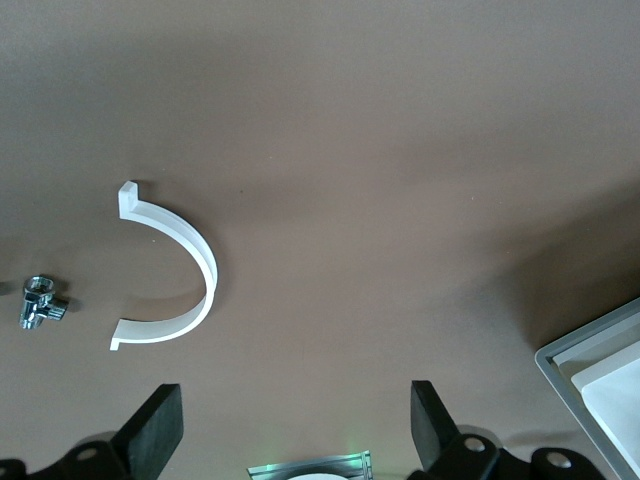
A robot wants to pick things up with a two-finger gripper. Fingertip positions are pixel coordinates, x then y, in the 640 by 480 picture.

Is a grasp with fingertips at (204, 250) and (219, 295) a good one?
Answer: No

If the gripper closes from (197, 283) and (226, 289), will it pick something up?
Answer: Yes

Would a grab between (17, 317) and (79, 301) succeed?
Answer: Yes

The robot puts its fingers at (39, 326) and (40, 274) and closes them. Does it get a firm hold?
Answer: Yes

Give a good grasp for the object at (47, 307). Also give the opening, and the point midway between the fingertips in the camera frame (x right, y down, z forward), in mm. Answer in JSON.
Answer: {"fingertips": [[16, 297], [79, 308]], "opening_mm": 57, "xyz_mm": [-281, 60, 393]}

